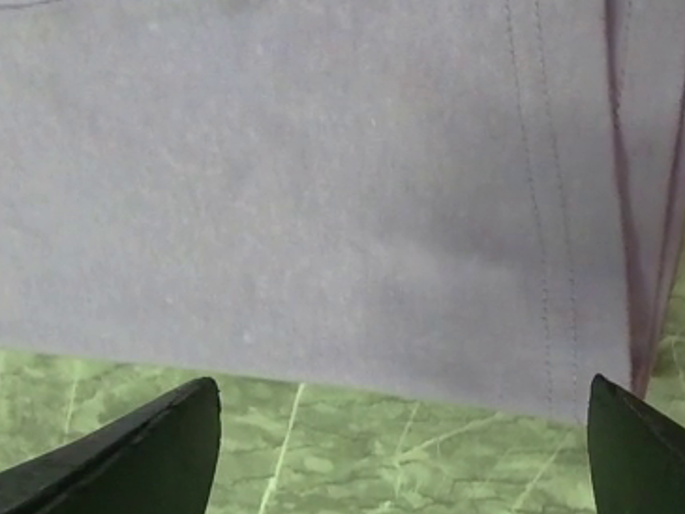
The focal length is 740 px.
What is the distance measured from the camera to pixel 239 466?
0.820 ft

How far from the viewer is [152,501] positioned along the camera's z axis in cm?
11.5

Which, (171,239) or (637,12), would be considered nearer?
(637,12)

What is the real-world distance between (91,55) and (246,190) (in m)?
0.053

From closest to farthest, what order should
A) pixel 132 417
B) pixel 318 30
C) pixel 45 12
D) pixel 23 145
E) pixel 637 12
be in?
pixel 132 417, pixel 637 12, pixel 318 30, pixel 45 12, pixel 23 145

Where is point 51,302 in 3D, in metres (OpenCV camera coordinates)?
(-0.092, 0.015, 0.246)

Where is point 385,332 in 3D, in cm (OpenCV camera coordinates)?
(1.2, 2.2, 20.8)

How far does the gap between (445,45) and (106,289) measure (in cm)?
13.0

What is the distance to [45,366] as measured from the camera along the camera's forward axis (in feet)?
0.854

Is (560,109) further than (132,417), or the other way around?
(560,109)

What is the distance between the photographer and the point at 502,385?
0.661ft

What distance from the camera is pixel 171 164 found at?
209mm

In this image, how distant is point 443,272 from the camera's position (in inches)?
7.63

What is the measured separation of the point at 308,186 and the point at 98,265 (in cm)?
7.7

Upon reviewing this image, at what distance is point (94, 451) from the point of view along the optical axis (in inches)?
4.16

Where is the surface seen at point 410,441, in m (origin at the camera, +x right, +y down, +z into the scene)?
(0.021, 0.056, 0.221)

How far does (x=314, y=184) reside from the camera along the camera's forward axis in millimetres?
197

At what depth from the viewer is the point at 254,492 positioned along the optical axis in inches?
9.95

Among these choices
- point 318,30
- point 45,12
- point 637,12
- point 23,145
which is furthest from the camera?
point 23,145

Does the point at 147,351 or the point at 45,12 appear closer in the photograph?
the point at 45,12

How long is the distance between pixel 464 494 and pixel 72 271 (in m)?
0.139

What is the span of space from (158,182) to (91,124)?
24 millimetres

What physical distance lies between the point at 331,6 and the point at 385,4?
1.3cm
